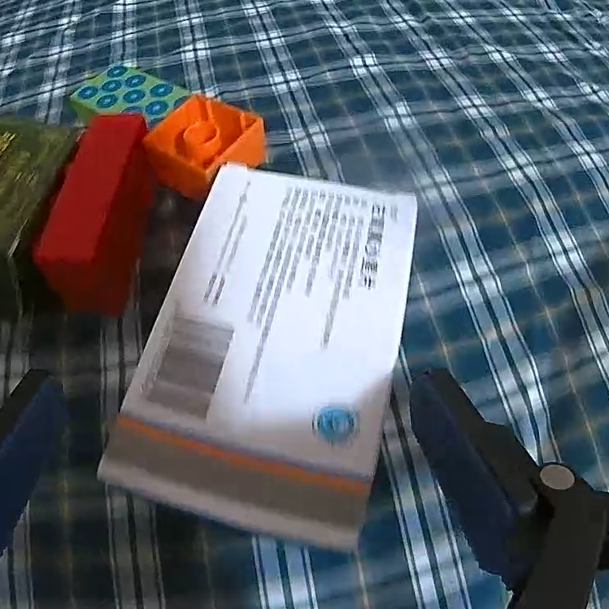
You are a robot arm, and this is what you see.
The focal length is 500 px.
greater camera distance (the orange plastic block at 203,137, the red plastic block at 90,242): orange plastic block
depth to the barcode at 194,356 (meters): 0.12
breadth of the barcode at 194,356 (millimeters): 15
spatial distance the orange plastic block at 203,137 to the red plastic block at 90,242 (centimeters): 6
